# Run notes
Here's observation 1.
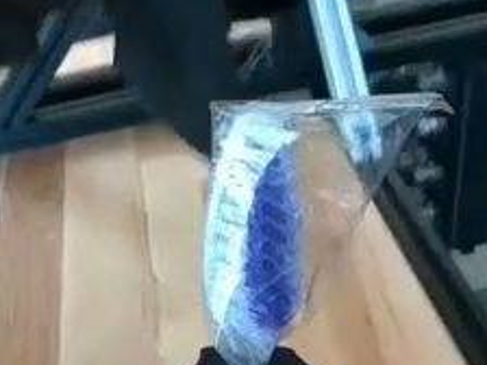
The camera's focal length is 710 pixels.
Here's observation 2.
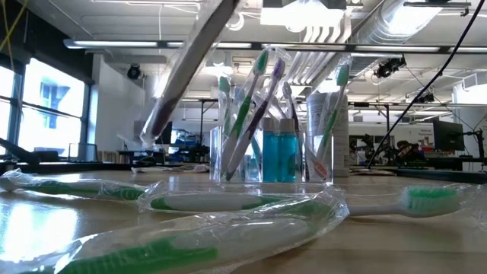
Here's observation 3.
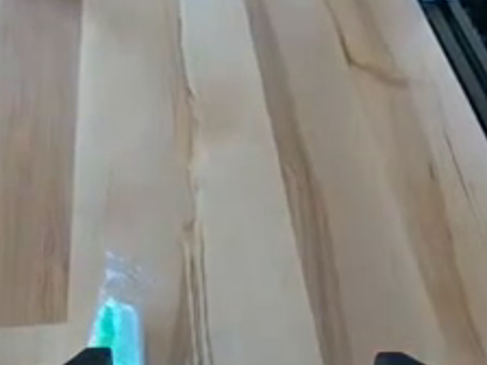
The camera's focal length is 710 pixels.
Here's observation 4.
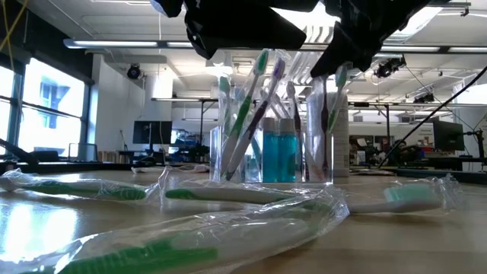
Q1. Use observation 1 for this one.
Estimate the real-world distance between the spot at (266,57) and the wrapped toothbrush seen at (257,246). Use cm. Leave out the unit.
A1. 44.5

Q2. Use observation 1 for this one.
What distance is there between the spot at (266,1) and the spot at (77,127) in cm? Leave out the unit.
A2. 33.3

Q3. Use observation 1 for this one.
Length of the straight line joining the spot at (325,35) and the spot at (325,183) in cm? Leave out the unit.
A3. 39.3

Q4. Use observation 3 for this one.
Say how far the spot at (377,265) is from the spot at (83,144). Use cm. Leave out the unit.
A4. 13.7

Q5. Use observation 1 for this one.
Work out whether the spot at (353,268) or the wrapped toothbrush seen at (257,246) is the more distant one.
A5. spot at (353,268)

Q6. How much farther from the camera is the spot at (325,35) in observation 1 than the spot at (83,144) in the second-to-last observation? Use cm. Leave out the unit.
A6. 15.7

